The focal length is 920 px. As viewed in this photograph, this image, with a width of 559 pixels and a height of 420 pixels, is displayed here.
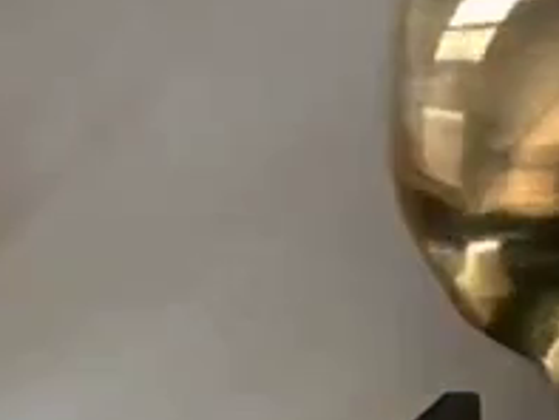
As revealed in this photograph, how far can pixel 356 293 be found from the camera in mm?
119

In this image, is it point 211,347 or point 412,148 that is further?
point 211,347

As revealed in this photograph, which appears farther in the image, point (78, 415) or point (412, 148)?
point (78, 415)

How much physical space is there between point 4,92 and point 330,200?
0.152 ft

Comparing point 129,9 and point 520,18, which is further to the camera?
point 129,9

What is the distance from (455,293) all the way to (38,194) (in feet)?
0.197

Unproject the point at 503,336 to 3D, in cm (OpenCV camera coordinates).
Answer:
(2.6, 1.5, 10.3)

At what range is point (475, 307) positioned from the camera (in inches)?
4.06

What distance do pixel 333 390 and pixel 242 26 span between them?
4.8 centimetres

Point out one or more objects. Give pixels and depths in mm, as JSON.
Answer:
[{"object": "spoon", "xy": [557, 97], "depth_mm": 95}]

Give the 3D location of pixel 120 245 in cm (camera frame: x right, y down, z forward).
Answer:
(-2.1, 0.5, 12.9)

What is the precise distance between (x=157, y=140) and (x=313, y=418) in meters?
0.042

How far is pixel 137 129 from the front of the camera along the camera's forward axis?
0.412 feet

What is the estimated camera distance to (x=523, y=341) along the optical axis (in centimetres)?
10.2

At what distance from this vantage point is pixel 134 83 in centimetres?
12.5

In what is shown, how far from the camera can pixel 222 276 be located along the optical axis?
0.125 meters

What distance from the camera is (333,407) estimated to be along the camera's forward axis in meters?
0.122

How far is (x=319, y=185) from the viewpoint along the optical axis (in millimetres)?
118
